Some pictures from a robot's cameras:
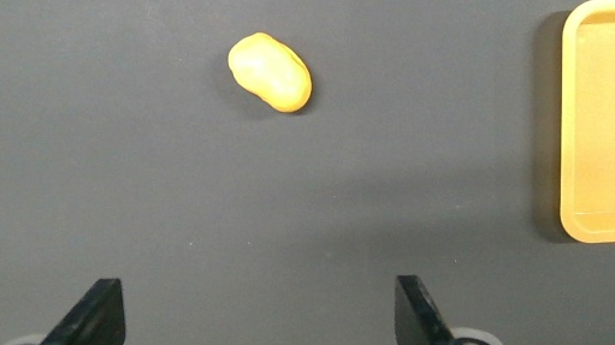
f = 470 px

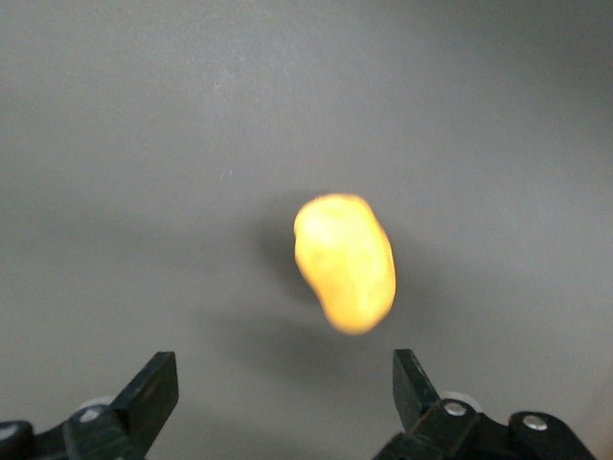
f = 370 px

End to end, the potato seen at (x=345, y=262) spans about 8.9 cm.
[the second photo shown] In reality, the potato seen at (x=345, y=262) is 5.8 cm wide.
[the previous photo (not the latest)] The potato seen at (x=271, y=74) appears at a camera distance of 45.6 cm.
